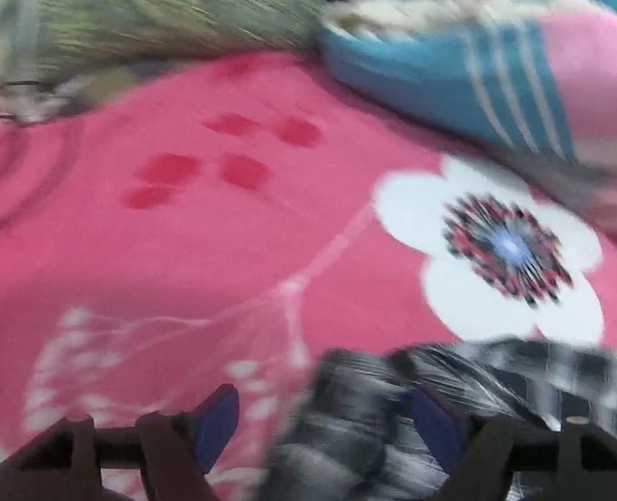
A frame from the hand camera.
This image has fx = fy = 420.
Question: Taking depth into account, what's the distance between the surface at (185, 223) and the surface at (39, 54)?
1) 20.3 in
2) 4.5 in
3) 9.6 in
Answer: 3

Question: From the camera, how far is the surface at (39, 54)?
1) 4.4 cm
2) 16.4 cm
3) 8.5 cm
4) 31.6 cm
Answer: 4

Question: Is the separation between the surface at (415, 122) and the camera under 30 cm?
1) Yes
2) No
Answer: 2

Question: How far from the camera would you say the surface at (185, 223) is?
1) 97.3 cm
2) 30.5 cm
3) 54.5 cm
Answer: 2

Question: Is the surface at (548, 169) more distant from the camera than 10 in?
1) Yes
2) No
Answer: 1

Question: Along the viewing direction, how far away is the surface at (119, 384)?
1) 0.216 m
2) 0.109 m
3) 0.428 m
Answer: 1

